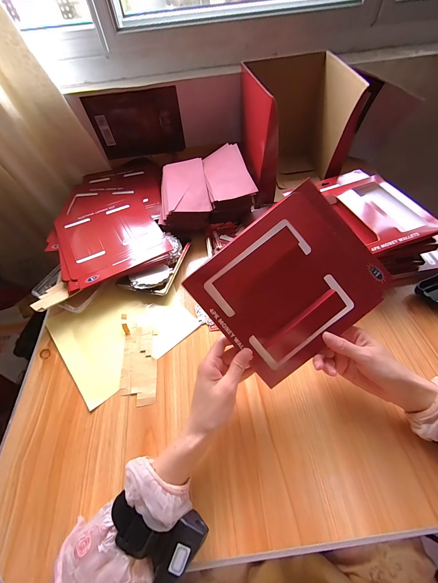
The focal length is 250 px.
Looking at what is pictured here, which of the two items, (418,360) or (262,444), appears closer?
(262,444)

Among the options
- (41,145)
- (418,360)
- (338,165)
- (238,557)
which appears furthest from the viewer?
(41,145)

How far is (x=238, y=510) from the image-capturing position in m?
0.305

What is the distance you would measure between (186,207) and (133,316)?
0.849 ft

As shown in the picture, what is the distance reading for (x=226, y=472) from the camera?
1.077 feet

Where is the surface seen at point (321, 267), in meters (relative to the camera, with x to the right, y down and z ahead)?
(0.140, -0.033, 0.338)

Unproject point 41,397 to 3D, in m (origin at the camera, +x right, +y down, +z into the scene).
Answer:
(-0.290, 0.174, 0.403)

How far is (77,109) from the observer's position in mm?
601

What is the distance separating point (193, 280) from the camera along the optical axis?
1.057 ft

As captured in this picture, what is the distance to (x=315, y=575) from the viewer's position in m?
0.364

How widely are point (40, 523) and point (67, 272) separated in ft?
1.258

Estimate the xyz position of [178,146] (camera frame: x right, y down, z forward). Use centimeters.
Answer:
(-12.0, -42.6, 72.0)

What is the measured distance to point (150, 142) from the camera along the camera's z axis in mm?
702

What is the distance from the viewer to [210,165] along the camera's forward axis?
23.98 inches

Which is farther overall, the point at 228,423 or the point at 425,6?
the point at 425,6

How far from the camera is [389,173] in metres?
1.282

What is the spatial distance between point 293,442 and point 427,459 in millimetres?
171

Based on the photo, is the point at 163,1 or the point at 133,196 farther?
the point at 163,1

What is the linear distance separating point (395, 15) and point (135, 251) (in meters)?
0.851

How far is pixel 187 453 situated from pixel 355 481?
0.722 feet

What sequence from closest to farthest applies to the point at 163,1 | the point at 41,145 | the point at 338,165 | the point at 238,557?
the point at 238,557 < the point at 338,165 < the point at 41,145 < the point at 163,1

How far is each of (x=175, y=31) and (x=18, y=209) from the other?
615mm

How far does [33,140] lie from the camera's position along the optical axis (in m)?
0.625
